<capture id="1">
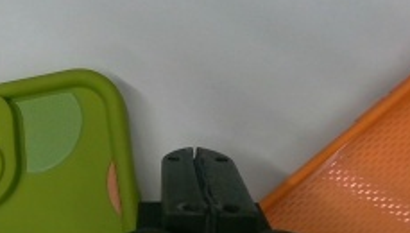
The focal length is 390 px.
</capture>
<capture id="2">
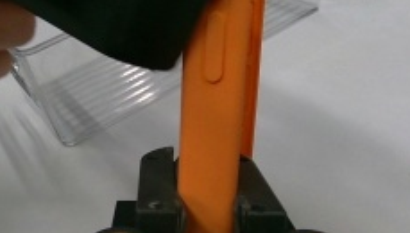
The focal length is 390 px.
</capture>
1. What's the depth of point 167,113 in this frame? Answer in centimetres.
26.5 cm
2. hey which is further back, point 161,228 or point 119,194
point 119,194
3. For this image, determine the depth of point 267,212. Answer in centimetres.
7.3 cm
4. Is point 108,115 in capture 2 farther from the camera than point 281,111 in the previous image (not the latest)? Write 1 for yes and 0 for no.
1
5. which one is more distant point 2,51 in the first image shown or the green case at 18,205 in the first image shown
point 2,51 in the first image shown
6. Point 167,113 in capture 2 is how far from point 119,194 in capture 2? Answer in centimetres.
7.2 cm
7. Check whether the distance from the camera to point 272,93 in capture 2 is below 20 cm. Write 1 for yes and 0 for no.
0
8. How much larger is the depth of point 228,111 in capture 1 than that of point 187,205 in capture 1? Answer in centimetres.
5.2 cm
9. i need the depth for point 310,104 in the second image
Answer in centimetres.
25.5 cm
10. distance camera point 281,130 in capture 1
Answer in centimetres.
12.6 cm
